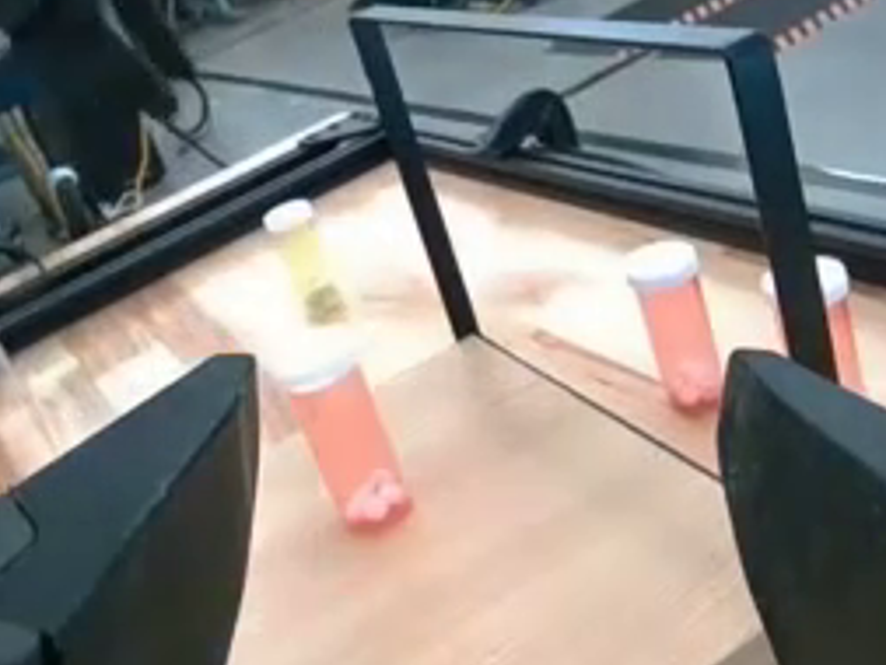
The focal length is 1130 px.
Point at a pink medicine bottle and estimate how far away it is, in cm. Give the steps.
Position in the image: (330, 400)
Edge pixels: (314, 359), (380, 525)
Apparent span = √((380 - 314)² + (525 - 359)²) = 179 px
Real span ≈ 6.0 cm
Distance from the camera = focal length × real span / apparent span = 1130 × 6.0 / 179 = 37.9 cm
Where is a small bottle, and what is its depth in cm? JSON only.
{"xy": [681, 306], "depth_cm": 39.8}
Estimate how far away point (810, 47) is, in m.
3.025
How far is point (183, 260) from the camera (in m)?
0.810
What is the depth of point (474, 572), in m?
0.337
